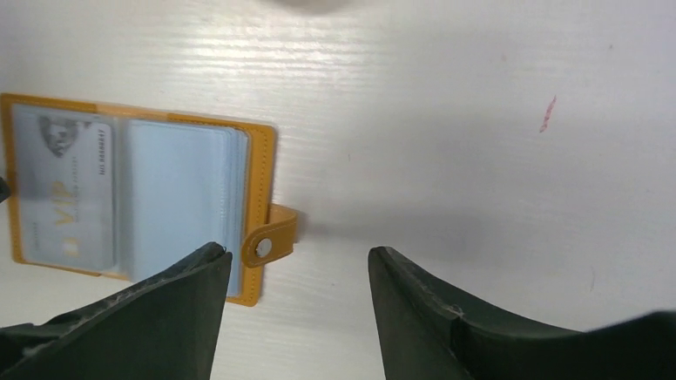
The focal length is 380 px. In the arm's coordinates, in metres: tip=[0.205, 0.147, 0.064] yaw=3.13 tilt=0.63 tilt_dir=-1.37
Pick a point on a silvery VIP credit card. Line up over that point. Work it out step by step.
Silvery VIP credit card: at (64, 139)
Spot straight below the gripper: (315, 214)
Error right in the picture ≈ -0.138 m
Error up in the picture ≈ 0.038 m
Picture right, in the arm's axes = (cos(yaw), sin(yaw)) = (cos(3.13), sin(3.13)) = (-1.000, 0.012)
Picture up, in the arm's axes = (-sin(yaw), cos(yaw)) = (-0.012, -1.000)
Move = error right * picture right + error up * picture up = -0.138 * (-1.000, 0.012) + 0.038 * (-0.012, -1.000) = (0.138, -0.040) m
New position = tip + move = (0.205, 0.147) + (0.138, -0.040) = (0.343, 0.107) m
Distance to move = sqrt(0.138^2 + (-0.040)^2) = 0.144 m
Lined up to begin with (within 0.02 m)? 0.144 >= 0.02, so no
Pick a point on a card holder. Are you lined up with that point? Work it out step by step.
Card holder: at (138, 182)
Spot straight below the gripper: (315, 214)
Error right in the picture ≈ -0.096 m
Error up in the picture ≈ 0.016 m
Picture right, in the arm's axes = (cos(yaw), sin(yaw)) = (cos(3.13), sin(3.13)) = (-1.000, 0.012)
Picture up, in the arm's axes = (-sin(yaw), cos(yaw)) = (-0.012, -1.000)
Move = error right * picture right + error up * picture up = -0.096 * (-1.000, 0.012) + 0.016 * (-0.012, -1.000) = (0.096, -0.017) m
New position = tip + move = (0.205, 0.147) + (0.096, -0.017) = (0.301, 0.130) m
Distance to move = sqrt(0.096^2 + (-0.017)^2) = 0.097 m
Lined up (within 0.02 m)? 0.097 >= 0.02, so no
